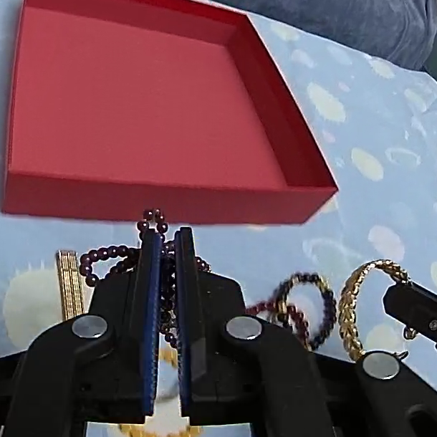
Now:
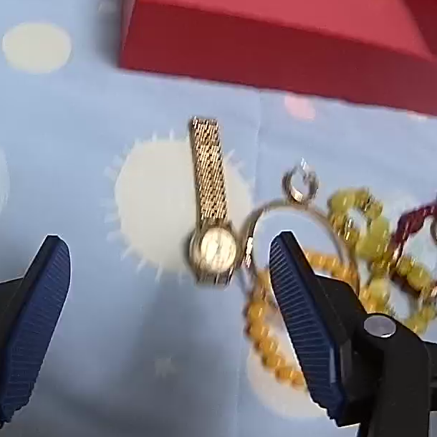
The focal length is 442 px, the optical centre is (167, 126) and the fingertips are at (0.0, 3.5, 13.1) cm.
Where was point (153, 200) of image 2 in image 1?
[30, 314]
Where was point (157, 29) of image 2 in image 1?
[26, 190]
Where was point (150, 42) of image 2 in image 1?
[24, 196]
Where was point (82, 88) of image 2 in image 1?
out of view
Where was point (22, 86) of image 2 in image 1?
out of view
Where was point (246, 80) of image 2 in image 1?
[104, 216]
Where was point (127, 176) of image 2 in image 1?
[10, 297]
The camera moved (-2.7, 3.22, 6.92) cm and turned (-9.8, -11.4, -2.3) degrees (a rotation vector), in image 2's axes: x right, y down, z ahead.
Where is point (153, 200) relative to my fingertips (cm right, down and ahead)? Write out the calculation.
In image 1: (30, 314)
Lens distortion: too large to triangulate
Depth ~ 18.0 cm
Right of the camera = (x - centre x) * depth / focal length = (153 - 167) * 18.0 / 442 = -0.6 cm
Down from the camera = (y - centre y) * depth / focal length = (200 - 126) * 18.0 / 442 = 3.0 cm
From the fingertips = (right, down, depth) - fingertips = (-0.6, 3.0, 18.0) - (0.0, 3.5, 13.1) = (-0.6, -0.5, 4.9) cm
Between the fingers? no
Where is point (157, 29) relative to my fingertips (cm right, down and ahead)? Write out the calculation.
In image 1: (26, 190)
Lens distortion: small
Without the rotation = (26, 190) rotated by (9.8, 11.4, 2.3) degrees = (118, 109)
Disparity in y = 109 - 29 = 80 px
Pixels from centre = 109 - 126 = -17 px
Depth = (focal length * move down - pixels from centre * move ahead) / disparity = (442 * 3.22 - (-17) * 6.92) / 80 = (1423.24 - (-117.64)) / 80 = 1540.88 / 80 = 19.3 cm
Right of the camera = (x - centre x) * depth / focal length = (157 - 167) * 19.3 / 442 = -0.4 cm
Down from the camera = (y - centre y) * depth / focal length = (29 - 126) * 19.3 / 442 = -4.2 cm
From the fingertips = (right, down, depth) - fingertips = (-0.4, -4.2, 19.3) - (0.0, 3.5, 13.1) = (-0.4, -7.7, 6.2) cm
Between the fingers? no
